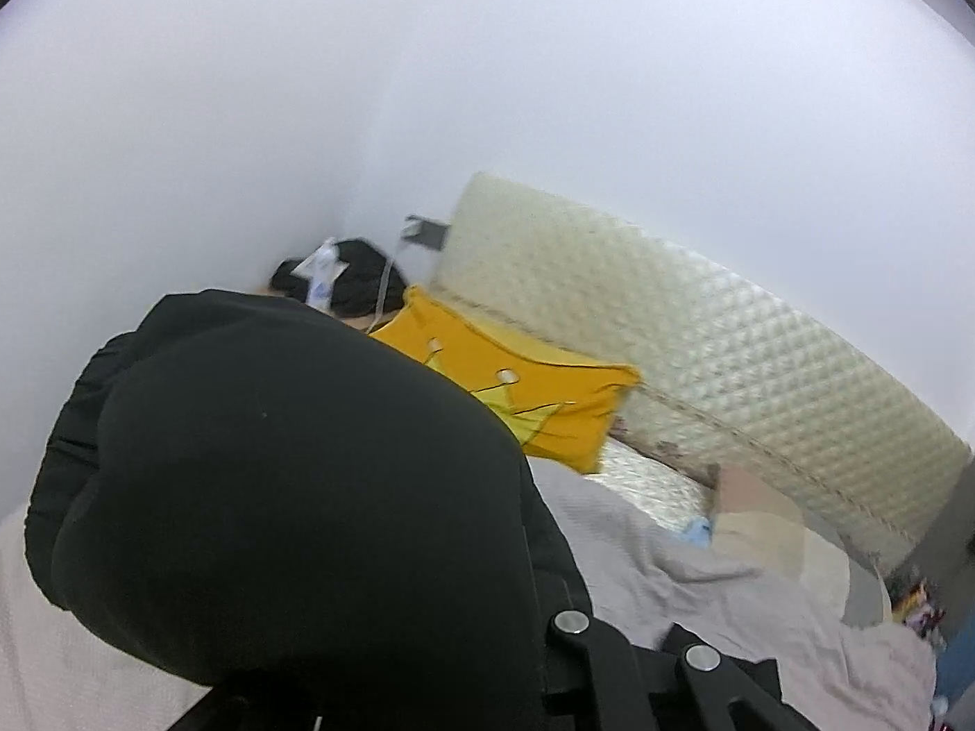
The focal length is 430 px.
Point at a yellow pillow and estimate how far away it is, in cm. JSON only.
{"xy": [524, 395], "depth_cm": 89.2}
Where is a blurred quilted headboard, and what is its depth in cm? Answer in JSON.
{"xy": [733, 388], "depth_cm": 90.1}
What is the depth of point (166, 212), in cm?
68.0
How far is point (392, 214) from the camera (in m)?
1.185
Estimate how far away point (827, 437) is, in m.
0.822
